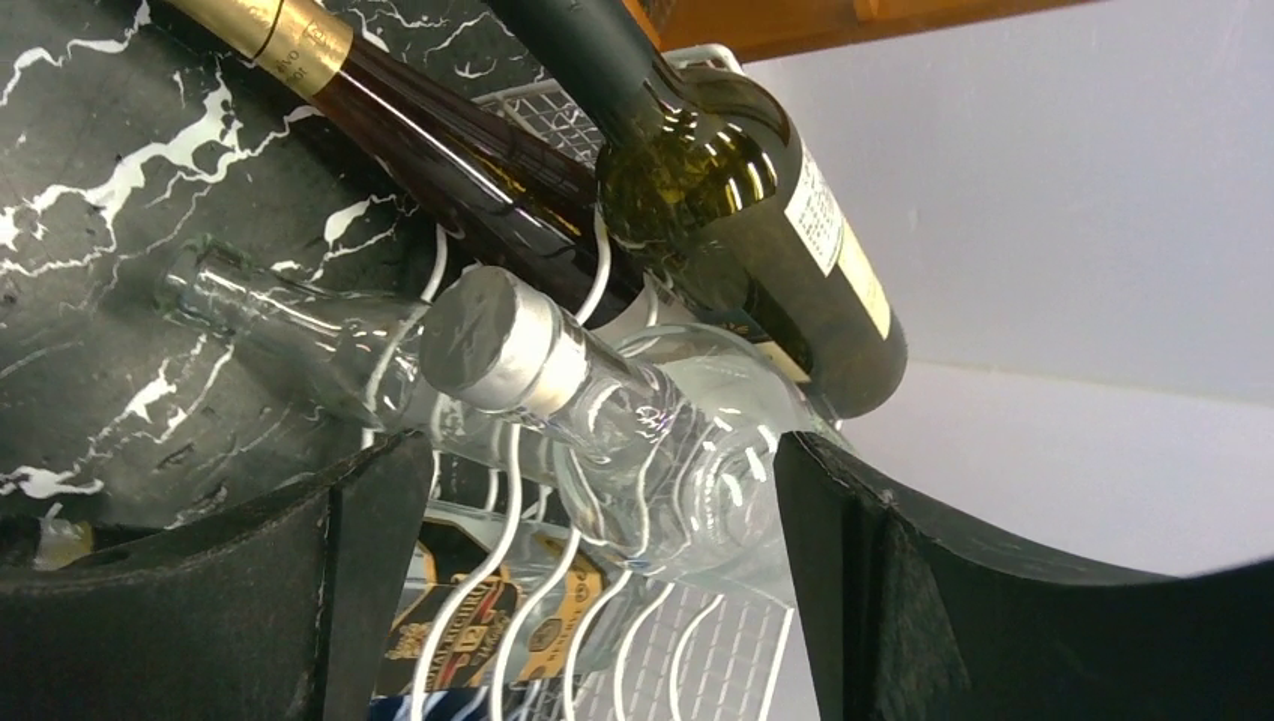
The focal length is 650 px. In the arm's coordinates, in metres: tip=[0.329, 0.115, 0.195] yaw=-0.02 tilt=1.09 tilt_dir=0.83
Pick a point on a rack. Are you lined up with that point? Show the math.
Rack: pixel (700, 649)
Spot straight below the gripper: (523, 427)
Gap right in the image ≈ 0.160 m
Gap up in the image ≈ -0.157 m
Image right, in the arm's axes = (cos(yaw), sin(yaw)) = (cos(-0.02), sin(-0.02)) = (1.000, -0.020)
Image up, in the arm's axes = (-sin(yaw), cos(yaw)) = (0.020, 1.000)
Move = gap right * image right + gap up * image up = 0.160 * (1.000, -0.020) + (-0.157) * (0.020, 1.000) = (0.157, -0.160) m
New position = tip + move = (0.329, 0.115) + (0.157, -0.160) = (0.486, -0.045) m
Length of the move = sqrt(0.157^2 + (-0.160)^2) = 0.224 m
Lined up (within 0.02 m)? 0.224 >= 0.02, so no
